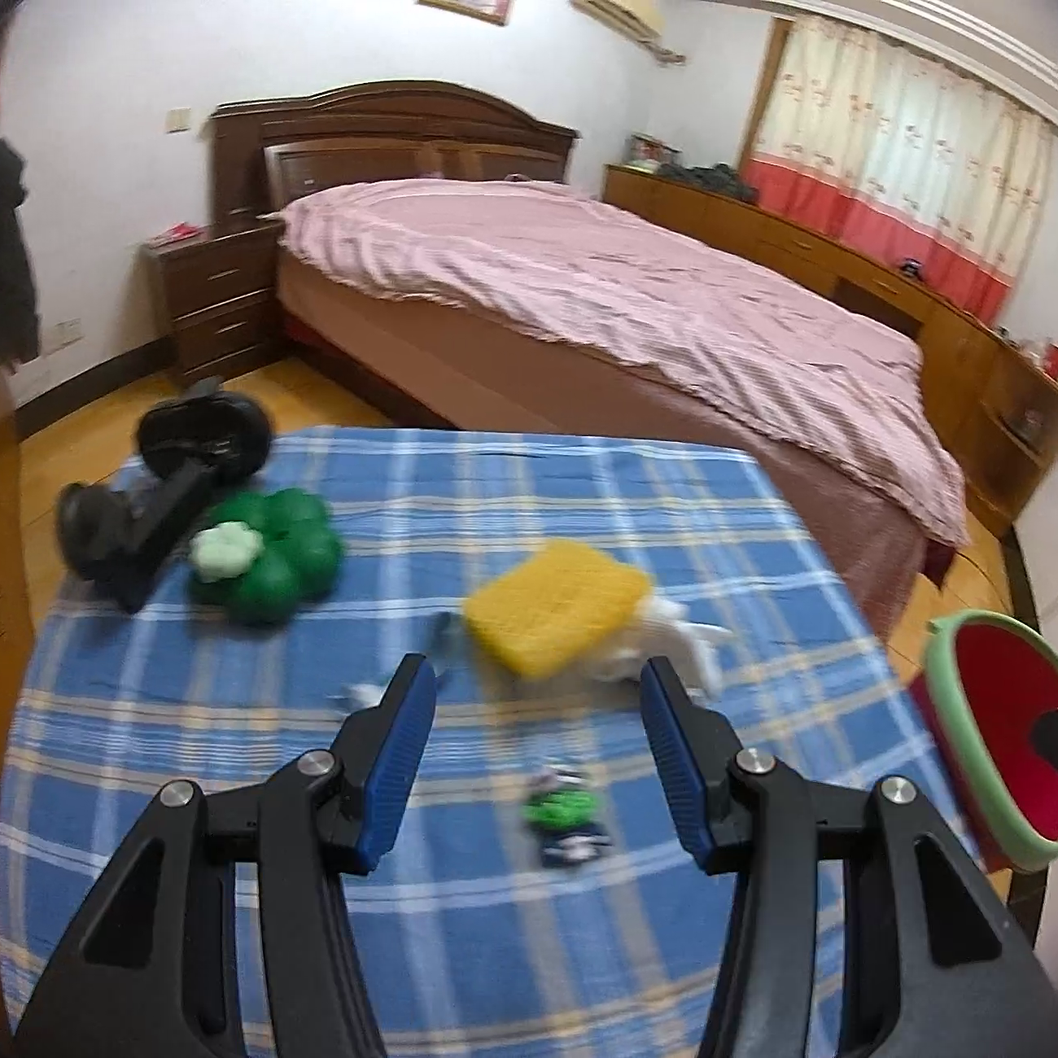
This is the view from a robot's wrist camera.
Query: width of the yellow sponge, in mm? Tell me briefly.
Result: 77 mm
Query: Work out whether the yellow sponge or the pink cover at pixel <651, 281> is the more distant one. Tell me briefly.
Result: Looks like the pink cover.
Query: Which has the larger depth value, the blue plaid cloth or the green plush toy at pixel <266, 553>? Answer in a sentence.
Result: My answer is the green plush toy.
